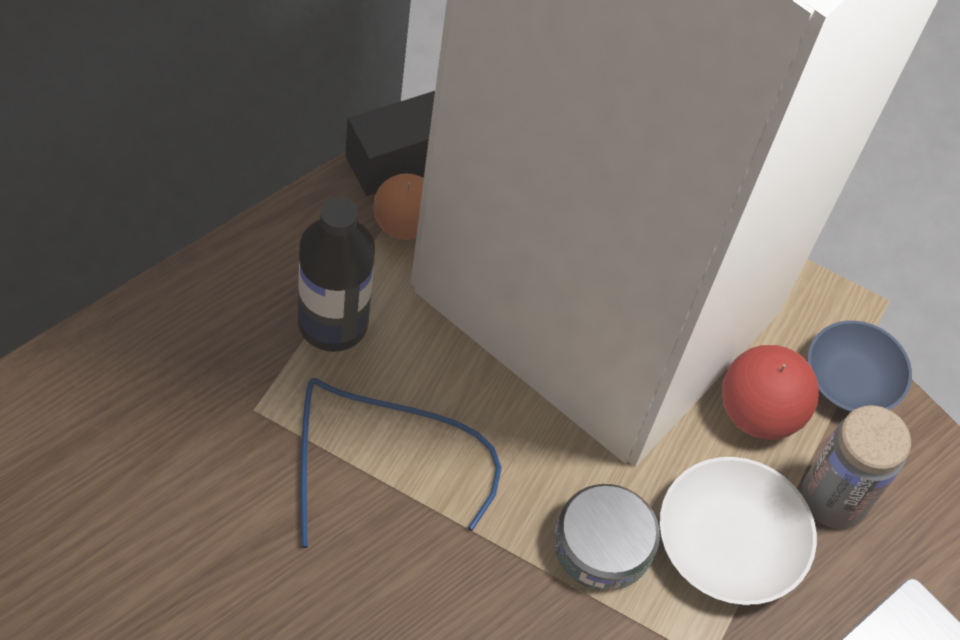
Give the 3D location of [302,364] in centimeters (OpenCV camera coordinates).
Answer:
(-15.6, 3.9, 148.6)

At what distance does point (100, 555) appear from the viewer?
138.1cm

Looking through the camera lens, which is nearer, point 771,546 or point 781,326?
point 771,546

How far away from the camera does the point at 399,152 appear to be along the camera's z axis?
154.3cm

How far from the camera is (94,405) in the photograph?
1.448 metres

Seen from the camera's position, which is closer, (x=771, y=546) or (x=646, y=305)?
(x=646, y=305)

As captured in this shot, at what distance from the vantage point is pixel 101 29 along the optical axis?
1595 mm

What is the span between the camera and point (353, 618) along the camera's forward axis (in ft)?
4.515

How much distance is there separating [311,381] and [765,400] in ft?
1.282

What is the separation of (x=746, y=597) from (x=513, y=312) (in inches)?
12.03

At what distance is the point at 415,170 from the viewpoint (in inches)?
62.27

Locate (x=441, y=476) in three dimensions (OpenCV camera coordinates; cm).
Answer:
(-3.3, 13.4, 144.6)

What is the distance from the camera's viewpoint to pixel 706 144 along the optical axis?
43.30 inches

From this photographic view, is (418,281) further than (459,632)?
Yes

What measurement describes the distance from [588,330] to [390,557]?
0.828 ft

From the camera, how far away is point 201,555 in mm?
1390

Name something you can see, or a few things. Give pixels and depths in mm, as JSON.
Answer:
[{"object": "block", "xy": [389, 141], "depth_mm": 1541}]

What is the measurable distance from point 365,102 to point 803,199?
87.6cm
